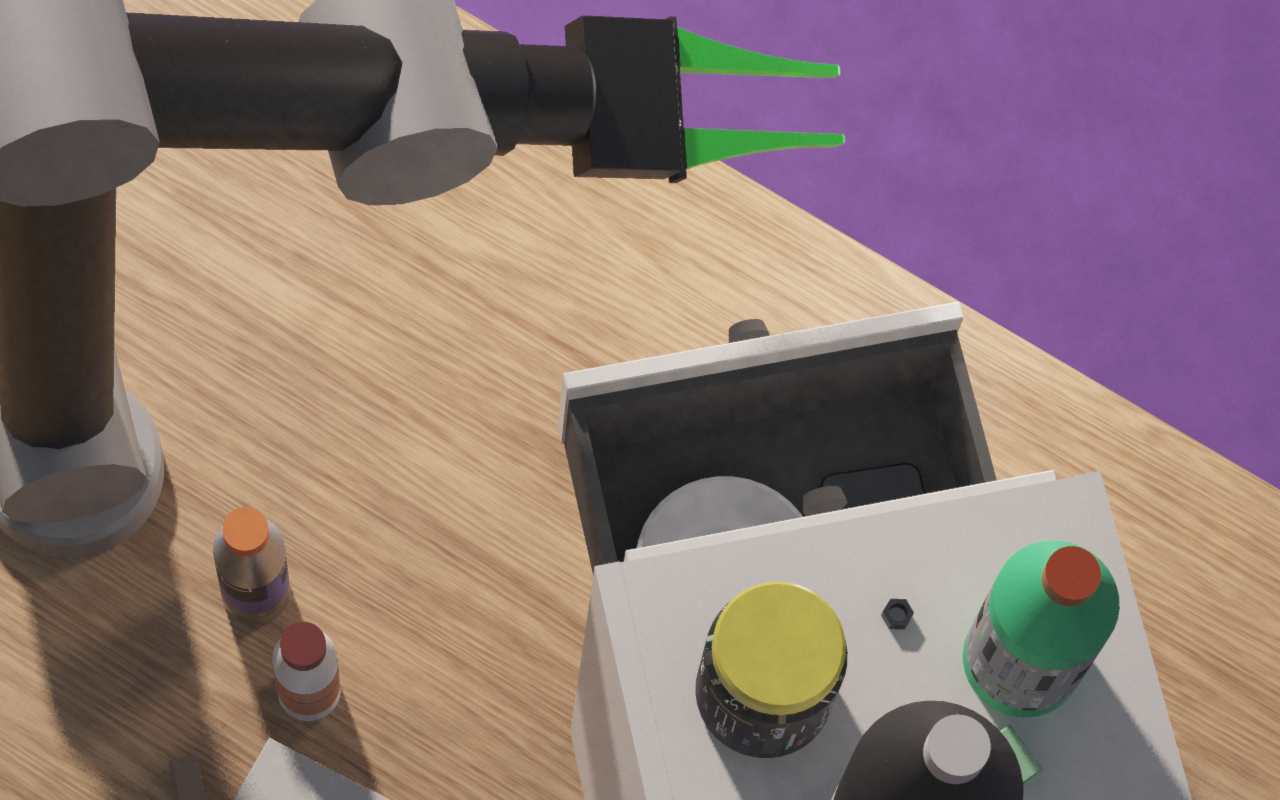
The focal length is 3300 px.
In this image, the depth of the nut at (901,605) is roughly one hundred ninety-two centimetres.
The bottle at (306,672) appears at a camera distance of two hundred seventeen centimetres.
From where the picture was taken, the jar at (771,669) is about one hundred eighty centimetres away.
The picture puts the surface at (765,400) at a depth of two hundred eighteen centimetres.
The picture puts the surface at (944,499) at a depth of one hundred ninety-seven centimetres.
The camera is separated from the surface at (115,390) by two hundred twenty centimetres.
